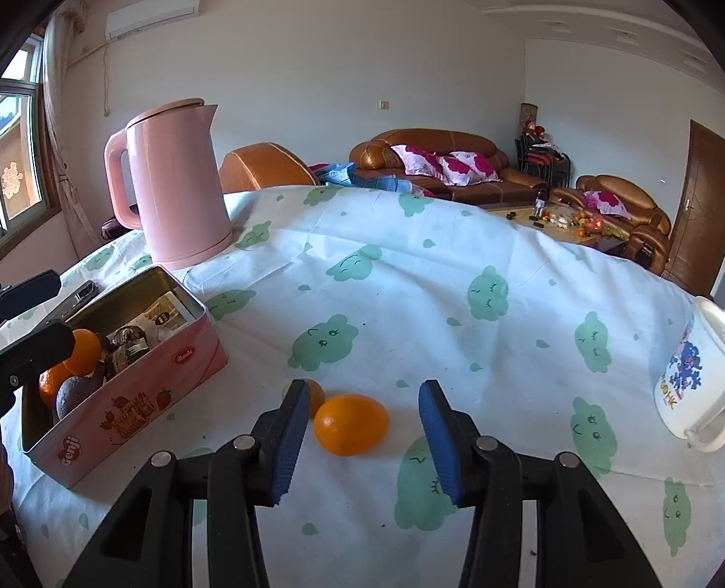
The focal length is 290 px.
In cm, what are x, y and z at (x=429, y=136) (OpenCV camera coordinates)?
(66.5, -158.8, 255.2)

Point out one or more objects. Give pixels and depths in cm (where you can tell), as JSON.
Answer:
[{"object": "smaller orange", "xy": [316, 396]}, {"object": "white cloth", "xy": [407, 289], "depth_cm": 27.6}, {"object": "pink tin box", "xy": [138, 393], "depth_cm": 14.2}, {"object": "pink kettle", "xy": [176, 185], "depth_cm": 29.7}, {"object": "white printed mug", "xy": [699, 388]}]

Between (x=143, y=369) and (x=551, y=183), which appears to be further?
(x=551, y=183)

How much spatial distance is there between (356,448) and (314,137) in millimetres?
2659

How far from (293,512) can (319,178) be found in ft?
4.628

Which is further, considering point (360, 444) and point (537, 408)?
point (537, 408)

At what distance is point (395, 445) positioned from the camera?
15.0cm

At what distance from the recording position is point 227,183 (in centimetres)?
149.9

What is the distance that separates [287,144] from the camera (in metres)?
2.214

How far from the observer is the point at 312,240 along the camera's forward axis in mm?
355

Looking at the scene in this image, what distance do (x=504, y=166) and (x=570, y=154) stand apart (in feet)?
3.921

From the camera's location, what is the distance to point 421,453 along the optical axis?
14.4cm

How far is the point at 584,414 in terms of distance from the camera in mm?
149

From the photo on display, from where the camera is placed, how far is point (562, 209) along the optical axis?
66.00 inches

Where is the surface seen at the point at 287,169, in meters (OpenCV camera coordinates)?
(-0.342, -0.576, 1.214)

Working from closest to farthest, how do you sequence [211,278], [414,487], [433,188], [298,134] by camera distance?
[414,487]
[211,278]
[433,188]
[298,134]

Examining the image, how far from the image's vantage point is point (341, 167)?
137.2 centimetres

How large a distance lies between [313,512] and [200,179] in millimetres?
383
